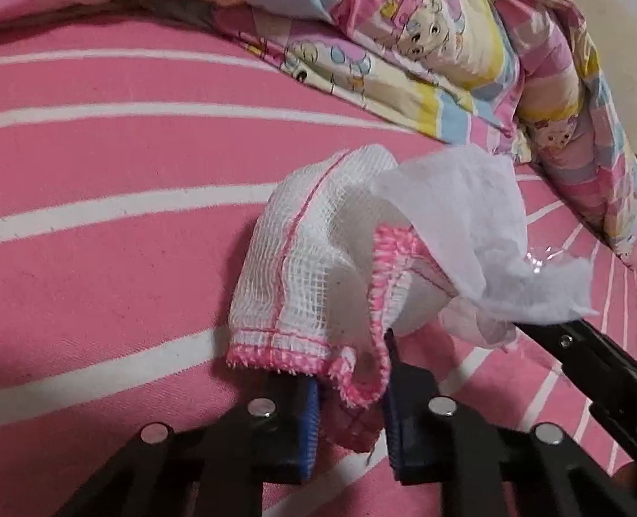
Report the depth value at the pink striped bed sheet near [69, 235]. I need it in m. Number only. 0.109
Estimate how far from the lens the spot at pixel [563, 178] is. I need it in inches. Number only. 23.4
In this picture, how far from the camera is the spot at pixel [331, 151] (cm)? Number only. 23.2
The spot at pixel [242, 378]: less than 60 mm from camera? No
